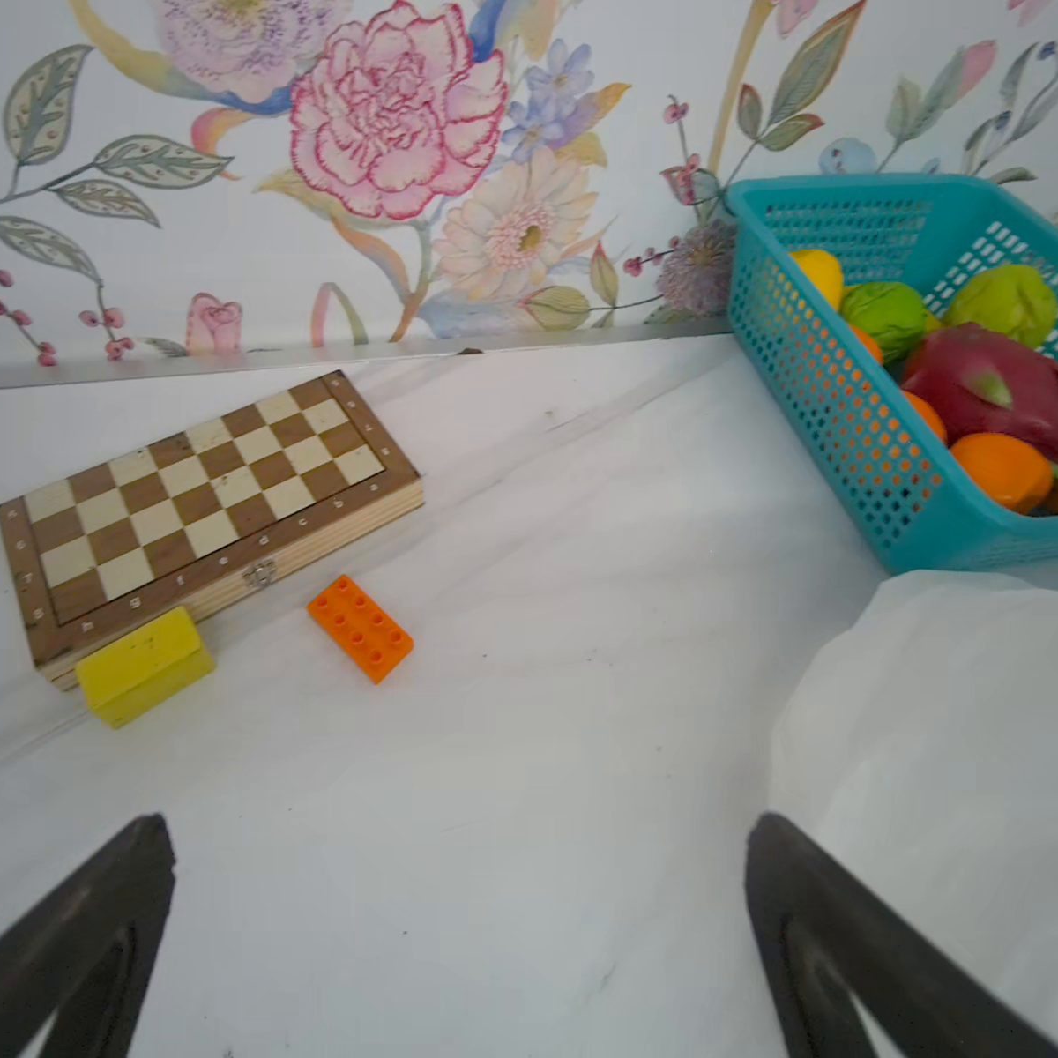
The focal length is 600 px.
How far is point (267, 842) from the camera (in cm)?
30.0
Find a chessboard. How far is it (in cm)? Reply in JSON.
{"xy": [200, 516], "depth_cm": 37.4}
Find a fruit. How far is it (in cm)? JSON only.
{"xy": [1000, 460], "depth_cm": 37.8}
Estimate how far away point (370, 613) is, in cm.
36.4
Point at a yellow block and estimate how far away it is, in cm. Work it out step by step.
Pixel: (160, 659)
Opposite edges: (124, 636), (161, 701)
Size in pixels = √((161 − 124)² + (701 − 636)²) = 75 px
Real size ≈ 3.9 cm
Distance = focal length × real size ÷ size in pixels = 600 × 3.9 ÷ 75 = 31.2 cm
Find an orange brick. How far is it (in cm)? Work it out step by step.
Pixel: (359, 626)
Opposite edges: (323, 590), (397, 664)
Size in pixels = √((397 − 323)² + (664 − 590)²) = 105 px
Real size ≈ 6.4 cm
Distance = focal length × real size ÷ size in pixels = 600 × 6.4 ÷ 105 = 36.6 cm
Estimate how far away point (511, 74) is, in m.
0.423
